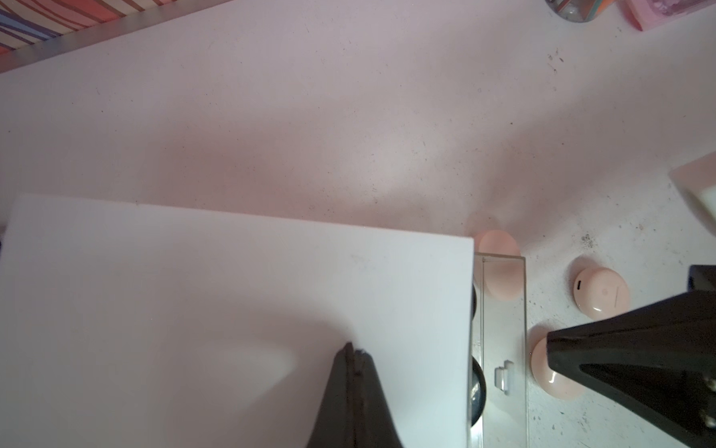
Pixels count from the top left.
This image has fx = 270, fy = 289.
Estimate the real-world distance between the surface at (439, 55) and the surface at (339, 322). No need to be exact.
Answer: 30cm
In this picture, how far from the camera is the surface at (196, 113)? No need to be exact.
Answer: 26cm
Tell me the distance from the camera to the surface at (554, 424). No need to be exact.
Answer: 26cm
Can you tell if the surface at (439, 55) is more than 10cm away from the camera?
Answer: yes
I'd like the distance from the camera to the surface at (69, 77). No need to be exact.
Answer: 26cm
